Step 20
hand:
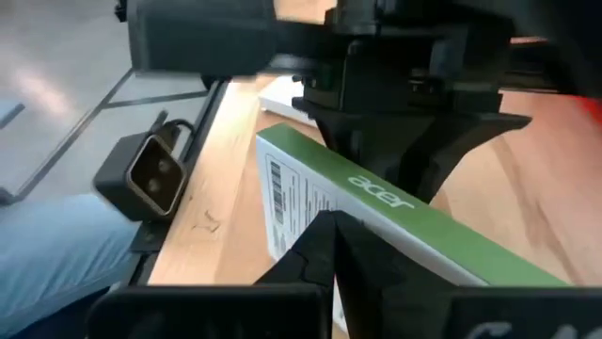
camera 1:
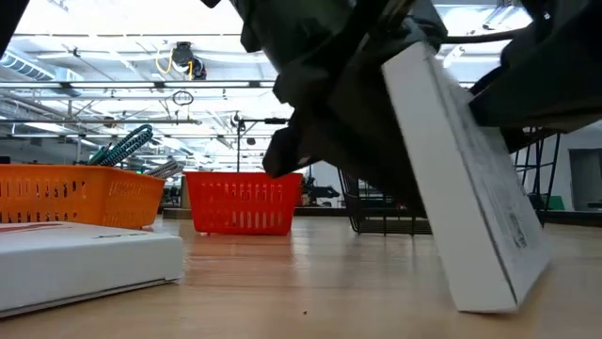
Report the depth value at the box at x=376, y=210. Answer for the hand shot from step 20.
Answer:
92 millimeters.
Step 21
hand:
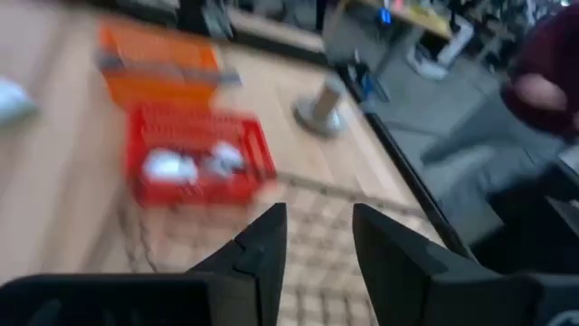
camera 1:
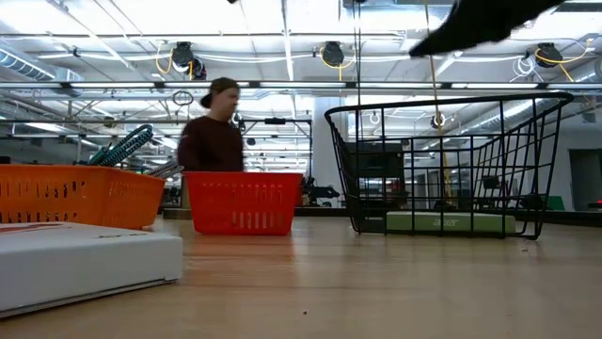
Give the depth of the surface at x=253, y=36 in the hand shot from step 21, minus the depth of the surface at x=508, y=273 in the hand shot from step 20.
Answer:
581 millimeters.
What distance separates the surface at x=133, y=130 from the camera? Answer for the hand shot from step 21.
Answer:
315 millimeters.
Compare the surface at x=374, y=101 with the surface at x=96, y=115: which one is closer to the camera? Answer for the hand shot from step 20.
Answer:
The surface at x=374, y=101.
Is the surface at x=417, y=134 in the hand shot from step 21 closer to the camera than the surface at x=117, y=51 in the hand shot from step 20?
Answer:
Nope.
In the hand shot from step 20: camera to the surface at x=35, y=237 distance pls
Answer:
425 millimeters.
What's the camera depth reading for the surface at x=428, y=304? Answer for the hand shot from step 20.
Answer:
41 millimeters.
